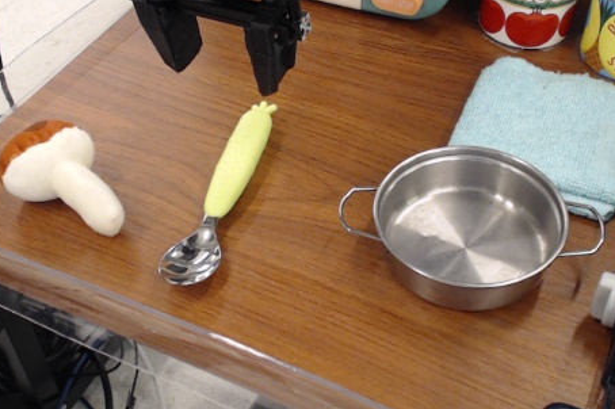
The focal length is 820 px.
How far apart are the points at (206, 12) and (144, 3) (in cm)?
3.1
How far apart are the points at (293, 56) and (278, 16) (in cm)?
4.4
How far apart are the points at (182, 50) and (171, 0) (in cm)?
3.5
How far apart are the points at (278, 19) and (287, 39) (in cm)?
1.7
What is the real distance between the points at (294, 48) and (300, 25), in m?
0.037
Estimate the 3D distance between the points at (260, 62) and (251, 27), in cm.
2.2
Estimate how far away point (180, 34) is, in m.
0.436
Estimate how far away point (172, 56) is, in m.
0.435
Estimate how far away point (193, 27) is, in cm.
44.5
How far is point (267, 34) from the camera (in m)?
0.386
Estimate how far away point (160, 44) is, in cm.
43.0
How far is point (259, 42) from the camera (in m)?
0.393
